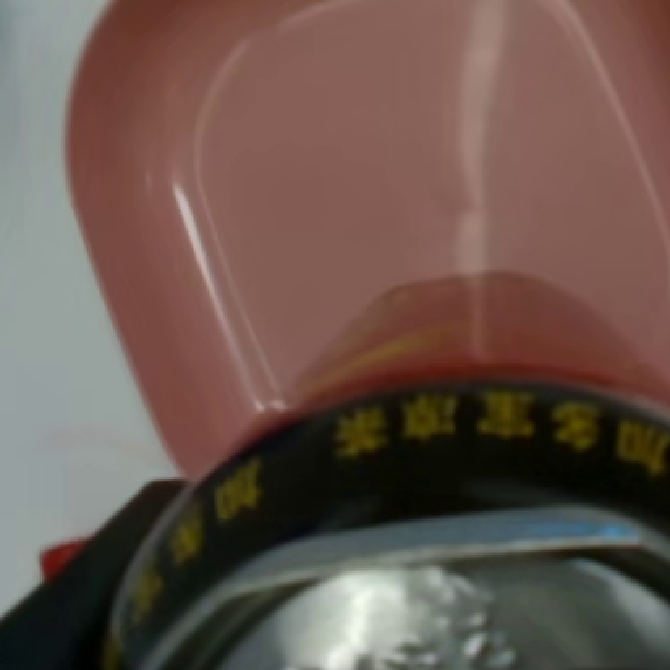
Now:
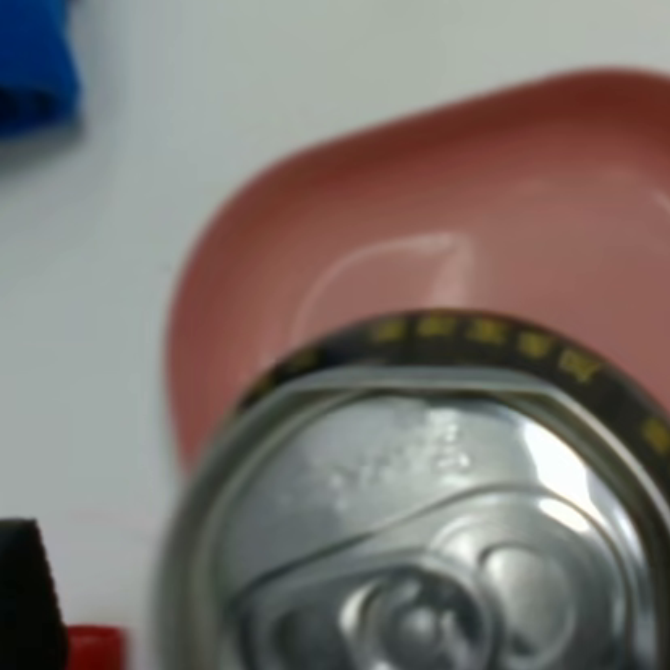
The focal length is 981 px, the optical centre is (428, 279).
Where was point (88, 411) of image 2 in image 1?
[85, 389]
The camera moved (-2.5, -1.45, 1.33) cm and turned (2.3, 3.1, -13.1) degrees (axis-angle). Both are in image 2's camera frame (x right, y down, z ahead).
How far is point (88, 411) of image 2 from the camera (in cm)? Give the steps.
Same point in image 1: (85, 389)
Lens distortion: small
Without the rotation = (85, 389) rotated by (-2.3, -3.1, 13.1) degrees = (2, 343)
Disparity in x = 2 − 88 = -86 px
Pixels from centre = 2 − 428 = -426 px
Depth = (focal length × move right − pixels from centre × move ahead) / disparity = (981 × (-2.5) − (-426) × 1.33) / (-86) = (-2452.5 − (-566.58)) / (-86) = -1885.92 / (-86) = 21.9 cm
